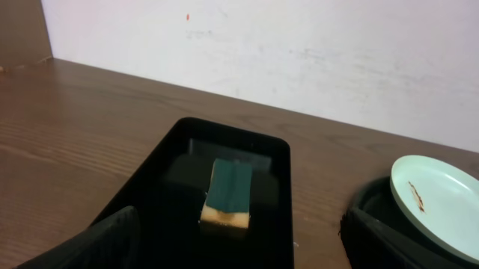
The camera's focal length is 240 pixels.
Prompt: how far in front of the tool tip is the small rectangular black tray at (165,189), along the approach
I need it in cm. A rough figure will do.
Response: 18

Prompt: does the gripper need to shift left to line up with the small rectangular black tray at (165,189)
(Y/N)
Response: Y

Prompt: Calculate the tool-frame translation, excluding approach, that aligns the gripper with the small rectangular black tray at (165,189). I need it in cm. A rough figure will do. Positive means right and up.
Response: [-10, -13]

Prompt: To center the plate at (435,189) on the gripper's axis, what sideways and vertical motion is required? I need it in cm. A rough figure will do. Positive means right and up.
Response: [32, -18]

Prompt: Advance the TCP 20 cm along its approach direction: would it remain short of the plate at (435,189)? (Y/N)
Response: Y

